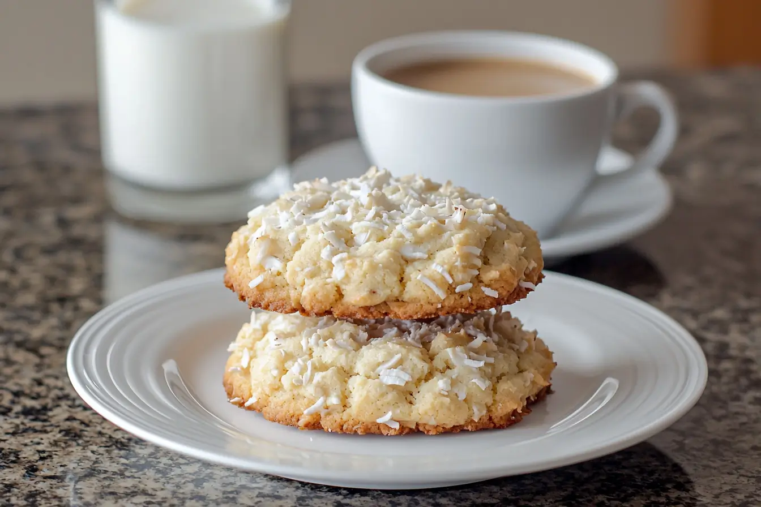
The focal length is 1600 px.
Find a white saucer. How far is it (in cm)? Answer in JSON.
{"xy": [573, 425], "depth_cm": 40.8}
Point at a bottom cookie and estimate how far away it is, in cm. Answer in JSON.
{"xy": [388, 372], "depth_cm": 40.8}
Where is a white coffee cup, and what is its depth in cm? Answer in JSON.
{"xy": [502, 127], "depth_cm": 54.8}
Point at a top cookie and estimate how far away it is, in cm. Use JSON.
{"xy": [382, 252], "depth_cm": 40.4}
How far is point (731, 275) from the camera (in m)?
0.57
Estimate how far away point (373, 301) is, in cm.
39.9
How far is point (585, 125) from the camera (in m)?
0.56
